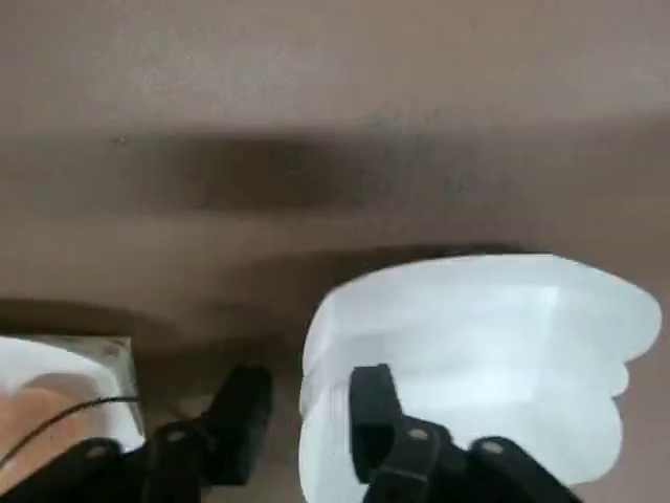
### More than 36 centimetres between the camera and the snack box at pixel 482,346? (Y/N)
N

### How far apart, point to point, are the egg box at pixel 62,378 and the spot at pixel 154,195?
It comes to 8.5 centimetres.

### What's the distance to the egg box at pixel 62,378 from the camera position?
Around 16.4 centimetres.

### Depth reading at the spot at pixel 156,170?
Depth: 15.6 centimetres.

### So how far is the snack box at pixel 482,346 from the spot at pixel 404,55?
Estimated: 13.6 centimetres.

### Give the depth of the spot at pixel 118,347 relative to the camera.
Somewhere near 16.0 centimetres.

